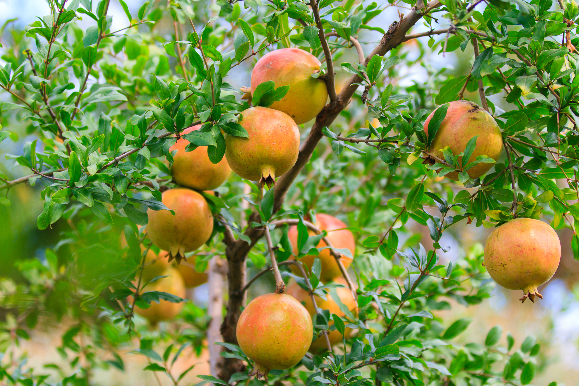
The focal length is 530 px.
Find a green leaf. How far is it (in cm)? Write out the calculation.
Location: (436, 122)
Edges: (427, 146), (445, 103)
Size in the image = √((445 - 427)² + (146 - 103)²) = 47 px
Actual size ≈ 5.1 cm
Distance from the camera = focal length · actual size / size in the image = 530 · 5.1 / 47 = 57.5 cm
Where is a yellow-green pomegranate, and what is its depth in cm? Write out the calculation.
Location: (274, 333)
Edges: (262, 375), (284, 294)
Size in the image = √((284 - 262)² + (375 - 294)²) = 84 px
Actual size ≈ 9.2 cm
Distance from the camera = focal length · actual size / size in the image = 530 · 9.2 / 84 = 58.0 cm
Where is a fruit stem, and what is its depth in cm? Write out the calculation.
Location: (274, 264)
Edges: (265, 225), (281, 292)
Size in the image = √((281 - 265)² + (292 - 225)²) = 69 px
Actual size ≈ 8.2 cm
Distance from the camera = focal length · actual size / size in the image = 530 · 8.2 / 69 = 63.0 cm
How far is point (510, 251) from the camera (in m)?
0.55
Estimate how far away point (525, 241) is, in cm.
54.8
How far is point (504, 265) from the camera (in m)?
0.56
